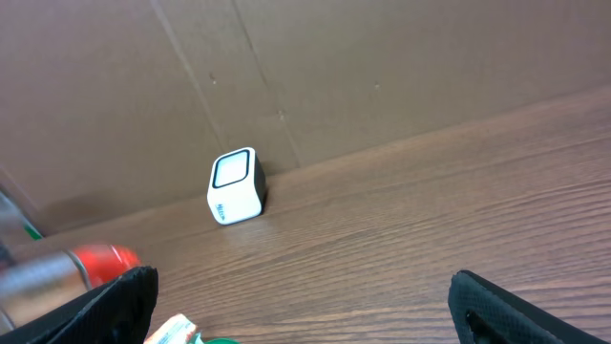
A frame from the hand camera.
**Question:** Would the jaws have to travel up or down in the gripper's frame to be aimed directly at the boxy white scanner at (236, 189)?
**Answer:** Shift down.

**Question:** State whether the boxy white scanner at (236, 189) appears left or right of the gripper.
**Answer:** Left, judging by the image.

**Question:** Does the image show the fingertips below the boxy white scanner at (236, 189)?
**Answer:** Yes.

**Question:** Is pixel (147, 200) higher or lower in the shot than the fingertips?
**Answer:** Pixel (147, 200) is higher in the shot.

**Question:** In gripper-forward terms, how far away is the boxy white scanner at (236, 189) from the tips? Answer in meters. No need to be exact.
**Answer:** 0.39 meters from the fingertips.

